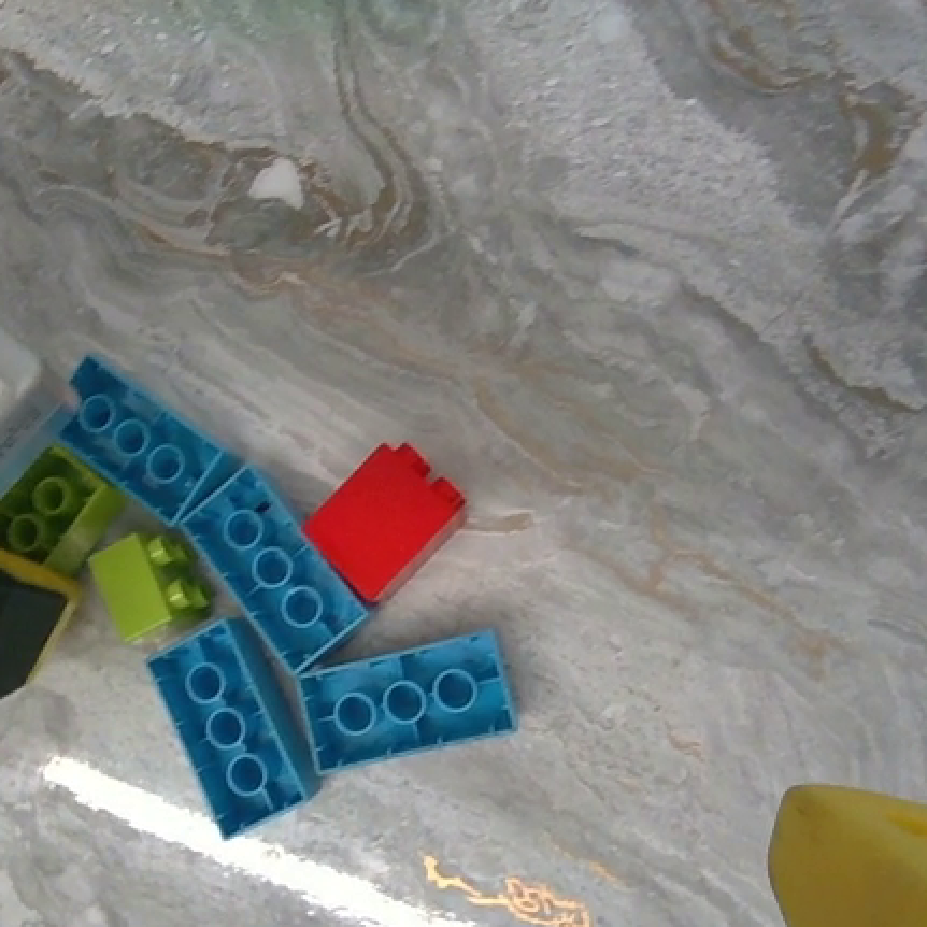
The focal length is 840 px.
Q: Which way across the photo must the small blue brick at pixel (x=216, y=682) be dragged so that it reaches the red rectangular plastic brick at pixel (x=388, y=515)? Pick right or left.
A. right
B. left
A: A. right
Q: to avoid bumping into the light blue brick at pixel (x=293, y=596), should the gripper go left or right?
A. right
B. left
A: A. right
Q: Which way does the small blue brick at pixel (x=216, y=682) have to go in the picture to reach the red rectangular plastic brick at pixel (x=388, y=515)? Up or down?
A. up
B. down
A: A. up
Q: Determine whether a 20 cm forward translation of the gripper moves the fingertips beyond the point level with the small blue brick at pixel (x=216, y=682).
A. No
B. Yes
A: B. Yes
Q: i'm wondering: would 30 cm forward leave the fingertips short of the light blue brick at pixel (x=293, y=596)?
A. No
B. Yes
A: A. No
